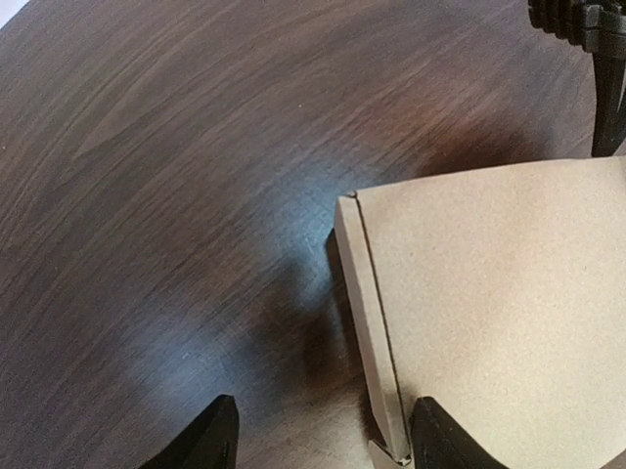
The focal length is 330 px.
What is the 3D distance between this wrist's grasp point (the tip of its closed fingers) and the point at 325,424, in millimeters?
55

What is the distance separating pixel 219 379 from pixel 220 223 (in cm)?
7.4

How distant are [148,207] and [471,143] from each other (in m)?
0.17

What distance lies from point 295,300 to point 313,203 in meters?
0.04

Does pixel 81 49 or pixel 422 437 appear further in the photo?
pixel 81 49

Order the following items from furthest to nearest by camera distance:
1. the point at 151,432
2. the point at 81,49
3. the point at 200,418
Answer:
the point at 81,49, the point at 151,432, the point at 200,418

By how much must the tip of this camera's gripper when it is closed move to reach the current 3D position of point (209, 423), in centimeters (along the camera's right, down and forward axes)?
(-3.0, -0.7, -2.0)

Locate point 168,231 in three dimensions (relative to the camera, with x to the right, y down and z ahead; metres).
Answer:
(-0.074, -0.006, 0.149)

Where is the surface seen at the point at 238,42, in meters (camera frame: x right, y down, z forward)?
(-0.050, -0.121, 0.168)

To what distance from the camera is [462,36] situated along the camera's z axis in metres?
0.17

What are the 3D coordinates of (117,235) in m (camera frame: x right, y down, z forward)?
(-0.105, -0.004, 0.148)

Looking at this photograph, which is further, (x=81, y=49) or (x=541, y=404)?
(x=81, y=49)

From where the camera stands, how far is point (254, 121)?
0.522 feet

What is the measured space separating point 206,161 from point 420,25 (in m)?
0.16

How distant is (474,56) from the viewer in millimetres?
173

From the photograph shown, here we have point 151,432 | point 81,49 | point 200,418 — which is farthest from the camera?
point 81,49

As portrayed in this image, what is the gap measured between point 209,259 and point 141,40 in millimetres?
160

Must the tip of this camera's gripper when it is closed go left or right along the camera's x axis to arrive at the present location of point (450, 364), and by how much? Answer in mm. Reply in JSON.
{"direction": "right", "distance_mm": 37}

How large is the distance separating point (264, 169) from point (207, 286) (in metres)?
0.06

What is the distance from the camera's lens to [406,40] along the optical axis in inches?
6.75

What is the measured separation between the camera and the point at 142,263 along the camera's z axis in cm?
14.6

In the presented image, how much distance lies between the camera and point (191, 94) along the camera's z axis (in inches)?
6.34

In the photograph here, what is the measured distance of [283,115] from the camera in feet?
0.53

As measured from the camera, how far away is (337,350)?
144 millimetres

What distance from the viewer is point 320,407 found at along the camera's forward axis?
13.9 centimetres

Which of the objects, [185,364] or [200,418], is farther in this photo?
[185,364]

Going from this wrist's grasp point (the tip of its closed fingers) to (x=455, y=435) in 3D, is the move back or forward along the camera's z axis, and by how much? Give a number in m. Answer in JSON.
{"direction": "back", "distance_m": 0.026}
